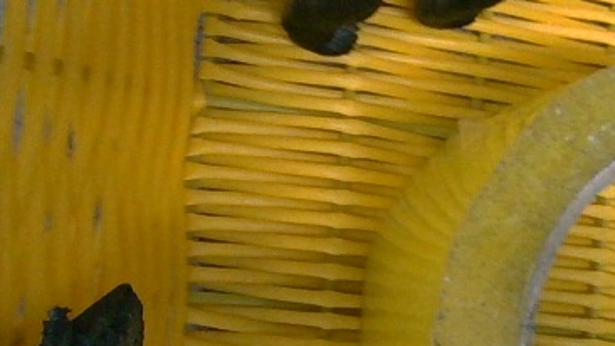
Would the hand remain short of the yellow woven basket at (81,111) following a 1 centimetre forward move along its axis? (Y/N)
Answer:
Y
Give the horizontal offset in the image from the fingertips to the yellow woven basket. (Unit: centimetres) Reply in plain English.
Answer:
Measured left/right from the fingertips, the yellow woven basket sits 5.5 centimetres left.
